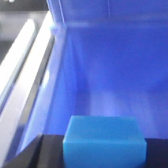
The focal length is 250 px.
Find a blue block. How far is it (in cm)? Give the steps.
Pixel: (104, 164)
Endpoints: (64, 164), (144, 166)
Span in the image = sqrt((144 - 64)**2 + (166 - 164)**2) = 80 px
Actual span ~ 3.2 cm
Depth = focal length * actual span / span in the image = 250 * 3.2 / 80 = 10.0 cm
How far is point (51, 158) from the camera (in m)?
0.096
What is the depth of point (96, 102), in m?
0.567
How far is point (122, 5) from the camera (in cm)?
51.2
